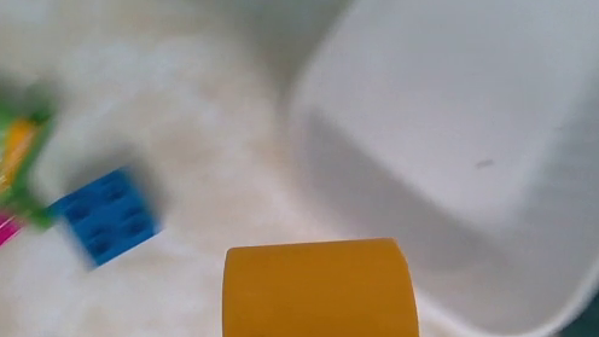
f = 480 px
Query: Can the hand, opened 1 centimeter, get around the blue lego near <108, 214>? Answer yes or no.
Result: No.
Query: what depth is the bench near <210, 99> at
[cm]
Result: 22.1 centimeters.
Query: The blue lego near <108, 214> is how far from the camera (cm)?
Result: 19.3 centimeters.
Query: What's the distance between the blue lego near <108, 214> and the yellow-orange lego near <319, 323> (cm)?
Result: 14.6 centimeters.
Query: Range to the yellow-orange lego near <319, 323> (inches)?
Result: 3.0 inches.
